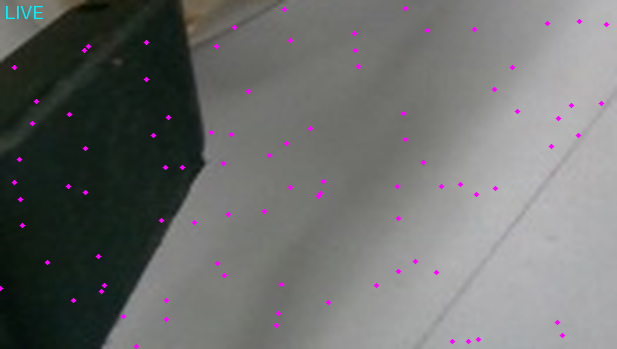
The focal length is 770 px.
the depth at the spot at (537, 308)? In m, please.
0.157 m

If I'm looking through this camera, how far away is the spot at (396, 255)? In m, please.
0.161 m

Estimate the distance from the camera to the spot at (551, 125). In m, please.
0.171 m

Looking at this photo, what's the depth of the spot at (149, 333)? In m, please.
0.157 m

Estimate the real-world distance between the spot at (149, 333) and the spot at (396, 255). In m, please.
0.049 m

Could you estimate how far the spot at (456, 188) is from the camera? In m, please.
0.166 m

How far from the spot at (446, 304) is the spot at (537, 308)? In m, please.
0.019 m

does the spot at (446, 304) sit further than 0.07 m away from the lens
Yes

